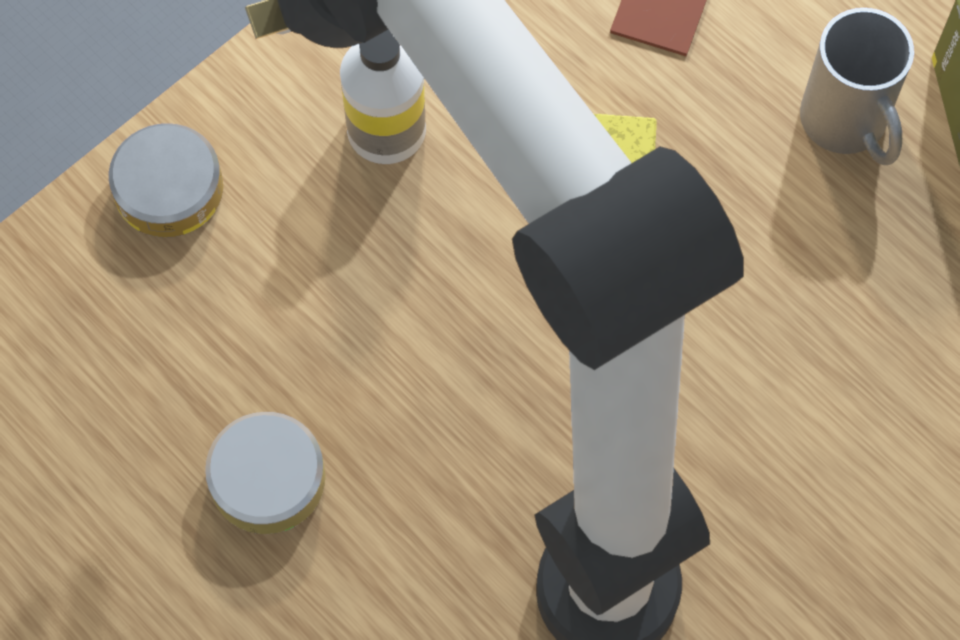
Q1. how about the bottle @ <383, 100>, is it farther than 0.79 m from the camera
Options: Yes | No
A1. Yes

Q2. Please compute the straight-line distance between the bottle @ <383, 100> and the can @ <265, 472>.
Options: 0.29 m | 0.57 m
A2. 0.29 m

Q3. Judging from the image, how far is the mug @ <851, 106> from point <709, 442>?
Options: 0.95 m | 0.51 m | 0.28 m | 1.77 m
A3. 0.28 m

Q4. For this image, determine the depth of the can @ <265, 472>.
Options: 4.19 m | 7.04 m | 2.50 m | 1.49 m
A4. 1.49 m

Q5. What's the depth of point <626, 272> in this frame?
Options: 0.45 m | 0.98 m
A5. 0.98 m

Q6. i need the depth for the mug @ <851, 106>
Options: 3.39 m | 1.55 m
A6. 1.55 m

